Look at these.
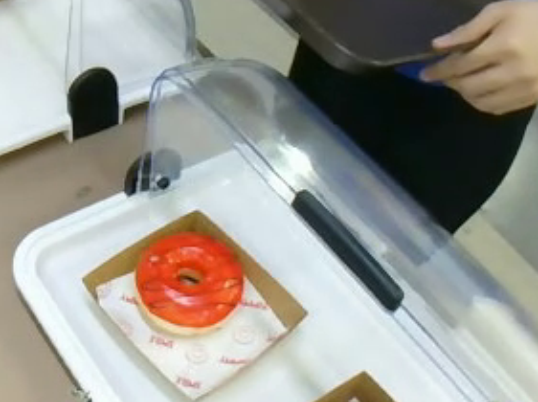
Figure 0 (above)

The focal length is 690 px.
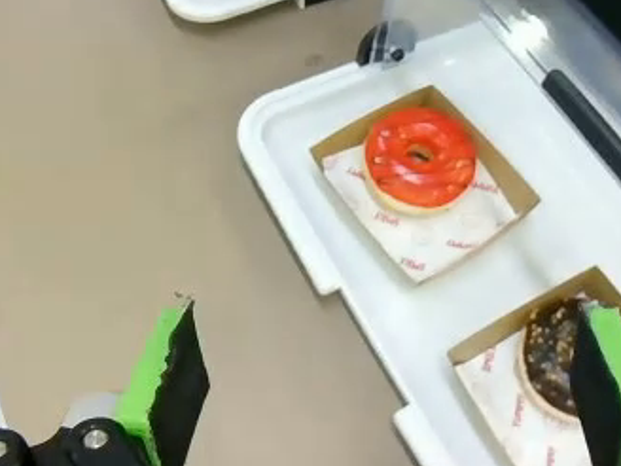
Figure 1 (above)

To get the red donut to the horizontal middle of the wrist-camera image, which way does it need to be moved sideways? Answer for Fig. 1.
left
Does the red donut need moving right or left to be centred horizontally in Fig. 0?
right
